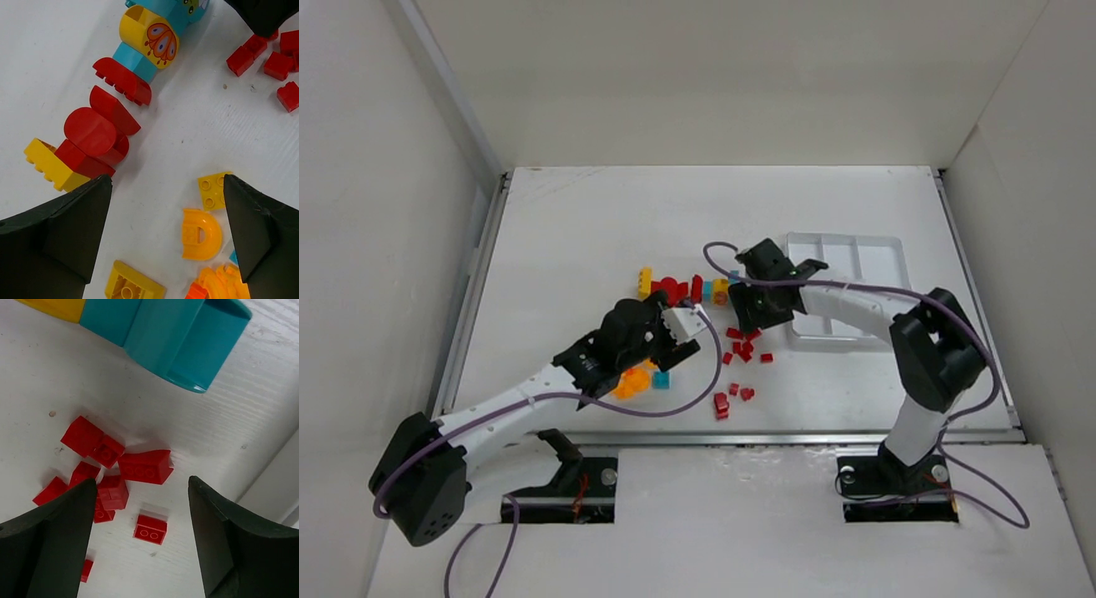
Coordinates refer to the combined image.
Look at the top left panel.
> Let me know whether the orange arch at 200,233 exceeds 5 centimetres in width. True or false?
False
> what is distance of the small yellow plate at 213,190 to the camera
About 22.0 centimetres
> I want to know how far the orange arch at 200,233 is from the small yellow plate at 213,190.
About 4.9 centimetres
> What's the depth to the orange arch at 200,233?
About 23.6 centimetres
